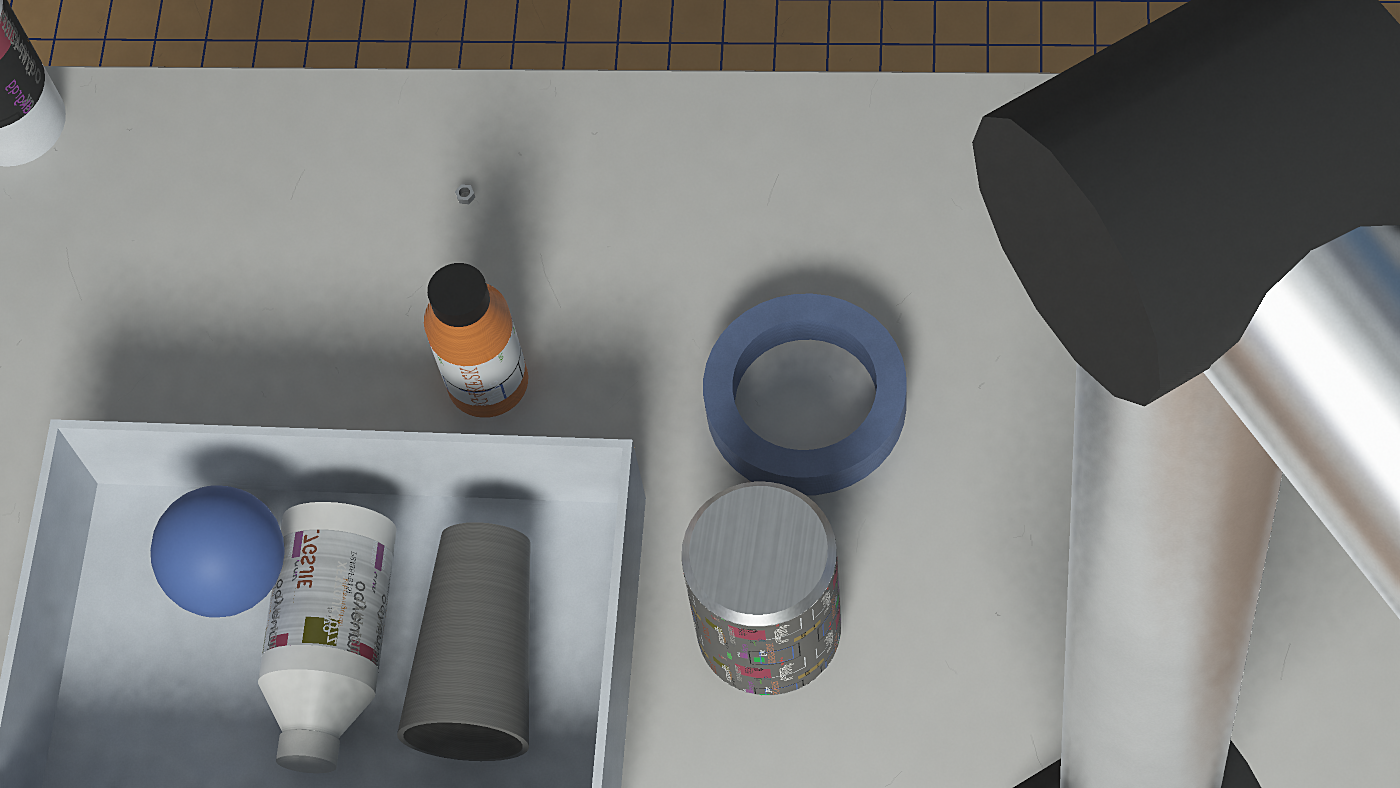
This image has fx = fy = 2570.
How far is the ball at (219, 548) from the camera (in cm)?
125.6
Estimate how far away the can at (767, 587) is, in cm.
121.6
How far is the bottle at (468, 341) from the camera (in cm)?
130.0
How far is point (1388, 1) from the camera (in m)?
2.227
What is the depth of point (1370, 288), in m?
0.627
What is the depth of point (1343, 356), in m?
0.627
